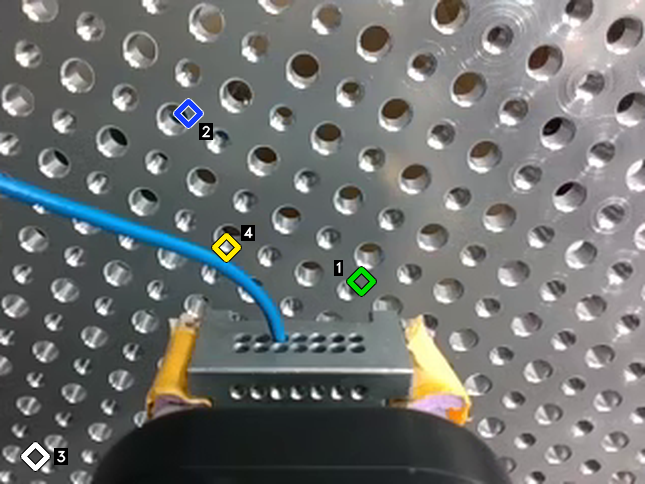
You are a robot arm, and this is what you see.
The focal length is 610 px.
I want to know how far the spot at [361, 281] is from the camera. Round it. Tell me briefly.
Roughly 20 centimetres.
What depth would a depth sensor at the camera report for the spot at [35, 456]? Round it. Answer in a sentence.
It's 24 centimetres away.
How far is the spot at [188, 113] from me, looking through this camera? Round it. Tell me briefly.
Roughly 17 centimetres from the viewpoint.
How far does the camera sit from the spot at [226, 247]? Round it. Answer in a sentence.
It's 19 centimetres away.
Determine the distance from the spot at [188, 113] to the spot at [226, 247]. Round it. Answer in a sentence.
I get 4 centimetres.
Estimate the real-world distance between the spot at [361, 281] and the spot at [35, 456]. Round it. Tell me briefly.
Around 15 centimetres, point to point.
